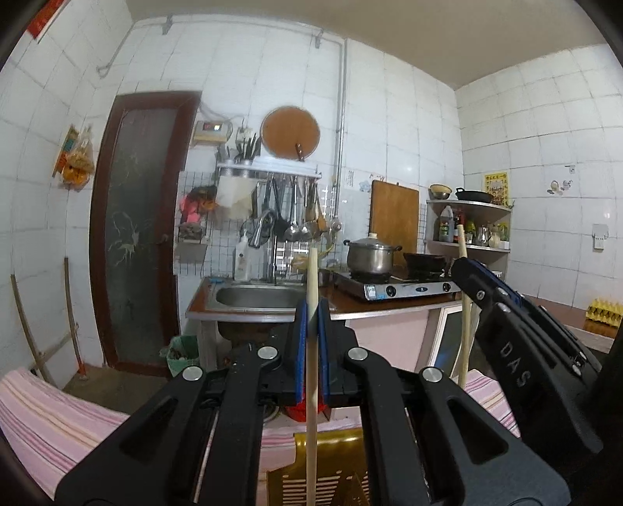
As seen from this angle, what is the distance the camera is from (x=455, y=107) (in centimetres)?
186.0

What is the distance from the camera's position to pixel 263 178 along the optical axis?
50.74 inches

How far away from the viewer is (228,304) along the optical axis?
0.898 meters

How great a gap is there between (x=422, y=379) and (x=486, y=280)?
8.5 centimetres

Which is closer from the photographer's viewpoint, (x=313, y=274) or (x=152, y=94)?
(x=313, y=274)

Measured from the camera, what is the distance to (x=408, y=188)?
65.35 inches

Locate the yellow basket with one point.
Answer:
(330, 472)

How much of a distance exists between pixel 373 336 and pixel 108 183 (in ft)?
5.718

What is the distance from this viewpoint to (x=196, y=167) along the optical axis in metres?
1.218

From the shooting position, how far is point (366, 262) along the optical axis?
115.6 cm

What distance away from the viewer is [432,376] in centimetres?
6.2

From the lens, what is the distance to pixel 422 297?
1.162 meters

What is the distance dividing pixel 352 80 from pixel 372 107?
0.865 ft

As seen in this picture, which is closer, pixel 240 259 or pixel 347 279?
pixel 347 279

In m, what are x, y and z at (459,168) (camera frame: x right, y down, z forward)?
(1.413, -0.752, 1.890)

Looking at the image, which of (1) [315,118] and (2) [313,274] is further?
(1) [315,118]

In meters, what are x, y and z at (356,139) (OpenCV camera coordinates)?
(0.308, -0.738, 1.514)

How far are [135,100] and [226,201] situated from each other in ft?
3.412
